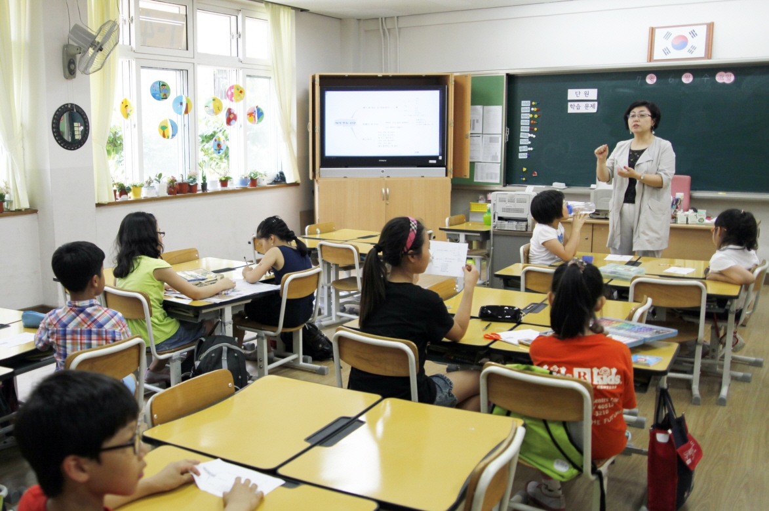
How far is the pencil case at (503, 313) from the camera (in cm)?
305.1
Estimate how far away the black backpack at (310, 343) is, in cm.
453.9
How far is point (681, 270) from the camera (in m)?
4.172
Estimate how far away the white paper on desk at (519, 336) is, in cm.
276.2
